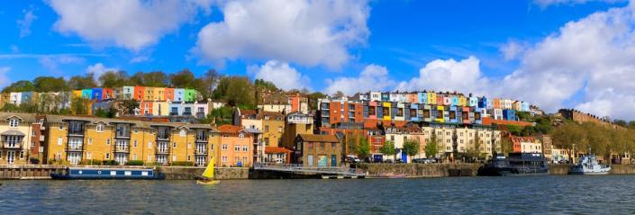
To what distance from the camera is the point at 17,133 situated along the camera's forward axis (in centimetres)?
7631

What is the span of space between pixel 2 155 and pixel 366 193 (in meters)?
51.2

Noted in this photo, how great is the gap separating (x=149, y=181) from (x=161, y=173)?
4539 millimetres

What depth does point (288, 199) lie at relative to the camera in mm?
46969

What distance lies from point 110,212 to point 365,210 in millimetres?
16890

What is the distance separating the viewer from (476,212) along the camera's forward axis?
38625 millimetres

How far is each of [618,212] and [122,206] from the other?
34.4m

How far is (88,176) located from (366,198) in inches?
1598

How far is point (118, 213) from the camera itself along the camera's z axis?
115 feet

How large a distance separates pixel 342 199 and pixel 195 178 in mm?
36607

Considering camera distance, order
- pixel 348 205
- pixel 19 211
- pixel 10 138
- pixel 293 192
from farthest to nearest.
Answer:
pixel 10 138 → pixel 293 192 → pixel 348 205 → pixel 19 211

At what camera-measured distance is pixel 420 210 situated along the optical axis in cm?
3934

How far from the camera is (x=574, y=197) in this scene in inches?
2053

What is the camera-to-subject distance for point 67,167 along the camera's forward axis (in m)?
72.2

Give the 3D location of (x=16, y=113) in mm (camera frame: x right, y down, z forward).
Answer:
(-42588, 893, 79188)

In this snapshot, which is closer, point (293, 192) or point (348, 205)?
point (348, 205)

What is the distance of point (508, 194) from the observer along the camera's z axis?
55.9 metres

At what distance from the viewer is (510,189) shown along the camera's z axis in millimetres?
65188

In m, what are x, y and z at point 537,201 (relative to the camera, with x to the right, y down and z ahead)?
(18.59, 8.00, 47.31)

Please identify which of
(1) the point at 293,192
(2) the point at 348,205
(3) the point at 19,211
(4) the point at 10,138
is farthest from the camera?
(4) the point at 10,138

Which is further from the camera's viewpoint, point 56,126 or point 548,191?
point 56,126

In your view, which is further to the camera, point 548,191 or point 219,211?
point 548,191

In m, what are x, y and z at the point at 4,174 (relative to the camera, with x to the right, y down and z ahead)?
(-39.05, 8.42, 69.69)
